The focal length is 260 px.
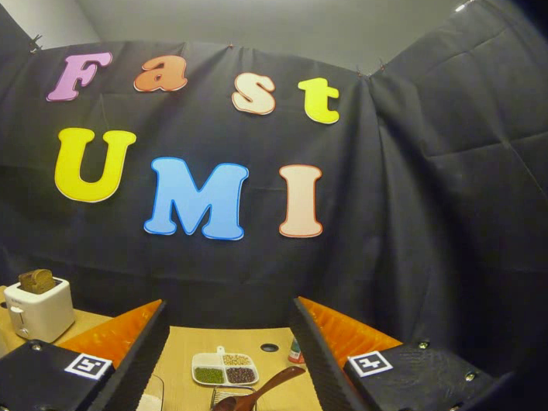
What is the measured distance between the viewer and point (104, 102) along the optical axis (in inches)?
28.85

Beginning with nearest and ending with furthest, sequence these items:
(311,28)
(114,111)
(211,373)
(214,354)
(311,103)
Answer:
(211,373), (214,354), (114,111), (311,103), (311,28)

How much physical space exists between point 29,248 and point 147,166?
1.983ft

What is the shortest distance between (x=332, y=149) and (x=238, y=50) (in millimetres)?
736

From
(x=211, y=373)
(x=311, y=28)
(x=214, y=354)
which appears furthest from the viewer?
(x=311, y=28)

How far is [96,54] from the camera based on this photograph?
27.82 inches

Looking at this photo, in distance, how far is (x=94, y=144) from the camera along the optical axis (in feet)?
2.316

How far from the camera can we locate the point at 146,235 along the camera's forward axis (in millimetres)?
740

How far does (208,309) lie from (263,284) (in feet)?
0.705

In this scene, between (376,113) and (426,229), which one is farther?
(376,113)

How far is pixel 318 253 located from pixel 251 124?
2.035ft

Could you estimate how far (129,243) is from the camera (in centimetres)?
71.6

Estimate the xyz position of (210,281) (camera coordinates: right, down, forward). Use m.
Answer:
(-0.205, 0.291, 0.784)

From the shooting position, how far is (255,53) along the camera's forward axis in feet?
3.449

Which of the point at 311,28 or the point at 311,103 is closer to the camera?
the point at 311,103

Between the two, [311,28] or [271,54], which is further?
[311,28]

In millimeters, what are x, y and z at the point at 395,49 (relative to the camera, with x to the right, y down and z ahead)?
(1426, -1831, 1924)

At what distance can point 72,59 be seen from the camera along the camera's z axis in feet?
2.162

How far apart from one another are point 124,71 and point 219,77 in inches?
16.92

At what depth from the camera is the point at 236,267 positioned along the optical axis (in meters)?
0.819

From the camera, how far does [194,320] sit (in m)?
0.743

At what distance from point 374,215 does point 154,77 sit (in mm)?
1099

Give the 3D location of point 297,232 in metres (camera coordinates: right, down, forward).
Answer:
(0.086, 0.110, 0.899)
